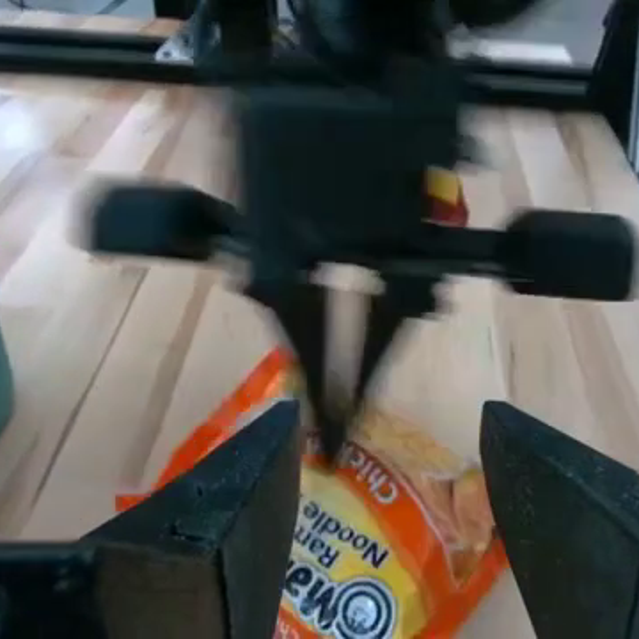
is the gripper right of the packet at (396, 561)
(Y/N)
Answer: N
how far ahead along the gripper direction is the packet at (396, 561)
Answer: 7.1 cm more.
